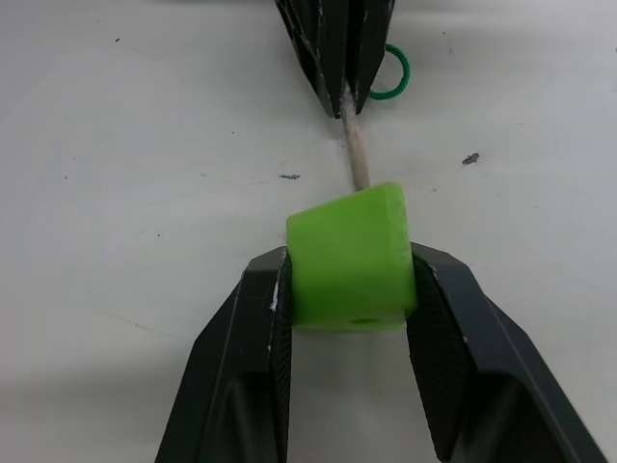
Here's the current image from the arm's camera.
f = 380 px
Is the spot at pixel (549, 294) nearer to the camera than the light green block, or the other way round?
Answer: the light green block
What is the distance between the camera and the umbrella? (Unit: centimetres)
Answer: not in this picture
